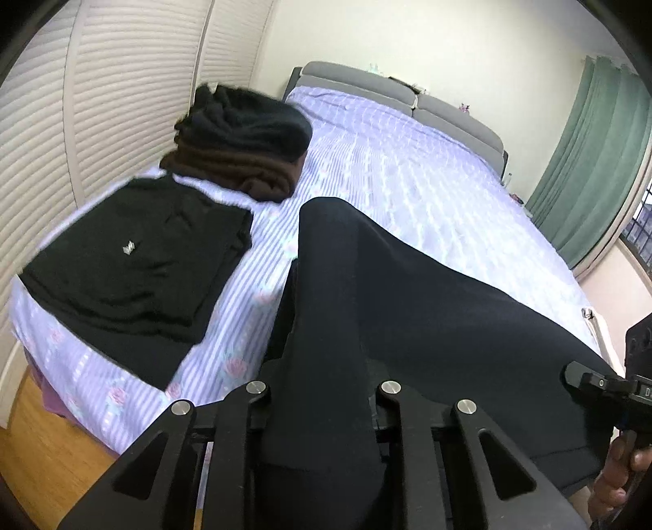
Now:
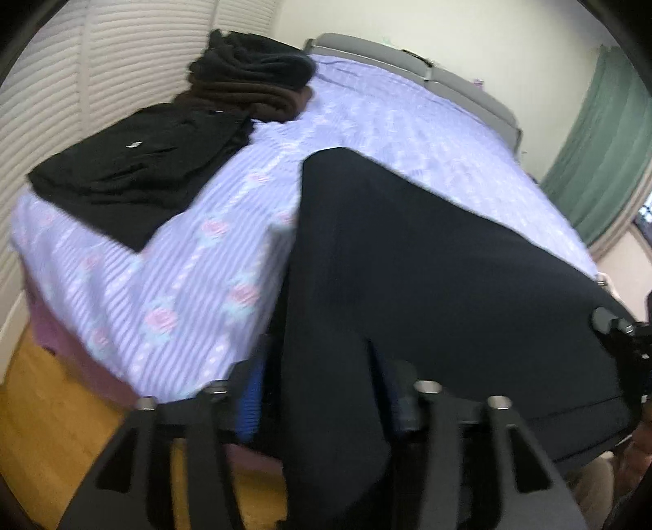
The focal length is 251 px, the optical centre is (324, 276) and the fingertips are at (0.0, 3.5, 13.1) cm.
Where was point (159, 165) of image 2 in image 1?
[164, 290]
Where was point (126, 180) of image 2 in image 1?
[132, 309]
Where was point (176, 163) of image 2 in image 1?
[182, 288]
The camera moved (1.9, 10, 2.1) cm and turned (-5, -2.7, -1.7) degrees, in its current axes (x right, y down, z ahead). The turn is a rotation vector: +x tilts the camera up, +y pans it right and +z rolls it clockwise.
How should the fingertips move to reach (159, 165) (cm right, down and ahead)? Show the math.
In image 1: (164, 290)
Lens distortion: too large to triangulate
Estimated depth ≈ 18.8 cm
Right of the camera ≈ -16.1 cm
Down from the camera ≈ -10.8 cm
Offset = (right, down, depth) - fingertips = (-16.1, -10.8, 18.8) - (0.0, 3.5, 13.1) = (-16.1, -14.3, 5.7) cm
If I closed now, would that point be between the fingertips? no
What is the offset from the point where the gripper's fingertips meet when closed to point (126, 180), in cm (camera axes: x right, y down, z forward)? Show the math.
In image 1: (132, 309)
Lens distortion: too large to triangulate
Estimated depth ≈ 17.0 cm
Right of the camera ≈ -18.9 cm
Down from the camera ≈ -9.1 cm
Offset = (right, down, depth) - fingertips = (-18.9, -9.1, 17.0) - (0.0, 3.5, 13.1) = (-18.9, -12.6, 3.9) cm
If I closed now, would that point be between the fingertips? no
